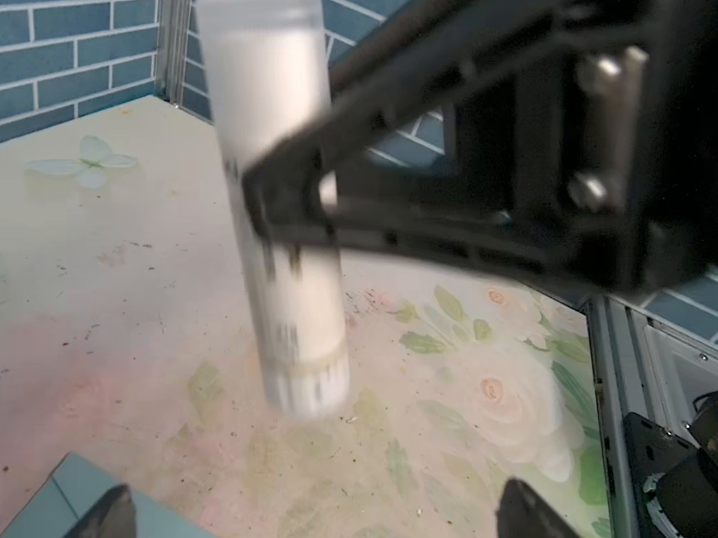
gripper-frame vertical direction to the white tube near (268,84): Up
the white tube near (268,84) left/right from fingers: Left by 0.3 inches
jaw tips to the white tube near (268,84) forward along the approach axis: 1.2 inches
